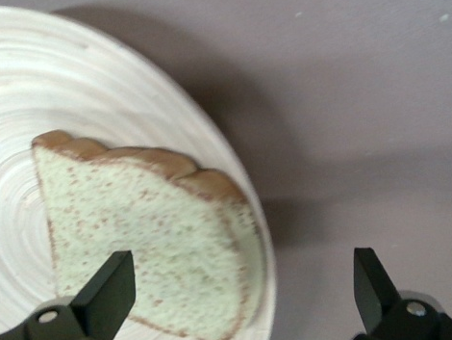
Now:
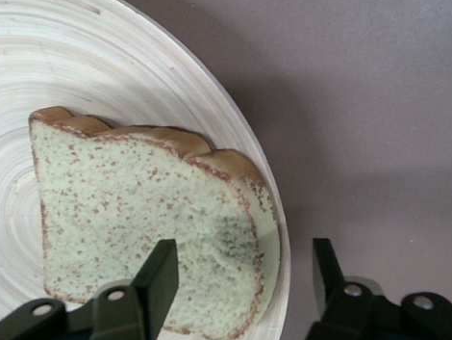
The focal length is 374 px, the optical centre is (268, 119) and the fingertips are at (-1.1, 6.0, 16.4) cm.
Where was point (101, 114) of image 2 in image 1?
[97, 136]
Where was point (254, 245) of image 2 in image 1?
[237, 258]
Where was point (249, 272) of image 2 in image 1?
[234, 282]
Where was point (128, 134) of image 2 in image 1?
[120, 157]
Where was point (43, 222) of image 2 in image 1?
[51, 237]
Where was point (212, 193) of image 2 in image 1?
[196, 211]
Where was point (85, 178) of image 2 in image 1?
[84, 197]
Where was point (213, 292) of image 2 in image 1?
[205, 300]
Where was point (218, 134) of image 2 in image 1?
[203, 154]
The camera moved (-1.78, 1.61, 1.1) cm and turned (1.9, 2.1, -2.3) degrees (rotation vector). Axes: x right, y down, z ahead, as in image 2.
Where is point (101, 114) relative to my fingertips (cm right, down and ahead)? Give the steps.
Match in image 1: (97, 136)
Lens distortion: small
With the camera's turn undone = (97, 136) rotated by (-1.9, -2.1, 2.3) degrees = (79, 142)
Shift in y = 142 - 114 = 28 px
Pixels from centre = 142 - 119 = 23 px
Depth = (focal length · move down - pixels from centre · move ahead) / shift = (374 · 1.61 - 23 · 1.1) / 28 = (602.14 - 25.3) / 28 = 576.84 / 28 = 20.6 cm
Right of the camera = (x - centre x) · depth / focal length = (101 - 268) · 20.6 / 374 = -9.2 cm
Down from the camera = (y - centre y) · depth / focal length = (114 - 119) · 20.6 / 374 = -0.3 cm
From the fingertips = (right, down, depth) - fingertips = (-9.2, -0.3, 20.6) - (-1.1, 6.0, 16.4) = (-8.1, -6.3, 4.2) cm
Between the fingers? no
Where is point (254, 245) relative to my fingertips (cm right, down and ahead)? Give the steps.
Match in image 1: (237, 258)
Lens distortion: small
With the camera's turn undone = (237, 258) rotated by (-1.9, -2.1, 2.3) degrees = (217, 271)
Shift in x = 217 - 254 = -37 px
Pixels from centre = 217 - 268 = -51 px
Depth = (focal length · move right - pixels from centre · move ahead) / shift = (374 · (-1.78) - (-51) · 1.1) / (-37) = (-665.72 - (-56.1)) / (-37) = -609.62 / (-37) = 16.5 cm
Right of the camera = (x - centre x) · depth / focal length = (254 - 268) · 16.5 / 374 = -0.6 cm
Down from the camera = (y - centre y) · depth / focal length = (245 - 119) · 16.5 / 374 = 5.6 cm
From the fingertips = (right, down, depth) - fingertips = (-0.6, 5.6, 16.5) - (-1.1, 6.0, 16.4) = (0.5, -0.4, 0.1) cm
Between the fingers? yes
